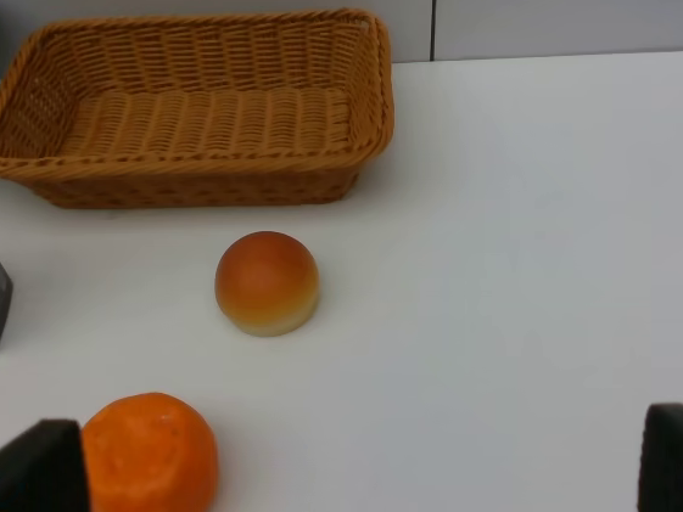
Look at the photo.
depth from camera for the orange at pixel (151, 465)
A rough figure will do. Use a full sentence.

The camera sees the orange at pixel (151, 465) at a depth of 359 millimetres.

Tell me the distance between the camera and the point at (664, 43). A rough figure will do. Use a full sentence.

In camera coordinates, the point at (664, 43) has a depth of 668 millimetres.

Can you see whether the point at (145, 183) or the point at (353, 12) is farther from the camera? Use a full sentence.

In terms of distance to the camera, between the point at (145, 183) and the point at (353, 12) the larger belongs to the point at (353, 12).

Work out how far the point at (39, 390) is from the camera's viewpoint. A rough figure will do. Use a full sentence.

The point at (39, 390) lies at roughly 457 millimetres from the camera.

Camera-to-point at (658, 6) range? A rough figure will do. Use a full sentence.

The estimated depth of the point at (658, 6) from the camera is 641 millimetres.

Depth estimate for the point at (391, 166), please. A rough figure will do. Use a full sentence.

Along the camera's viewing axis, the point at (391, 166) is 587 millimetres out.

In this picture, how far from the camera is the point at (351, 51)? A rough figure will do. Use a full sentence.

In camera coordinates, the point at (351, 51) has a depth of 624 millimetres.

Estimate how far the orange at pixel (151, 465) lies from the point at (145, 183) in the physical scene. A rough figure will do. Use a full sentence.

Between the point at (145, 183) and the orange at pixel (151, 465), the distance is 234 millimetres.

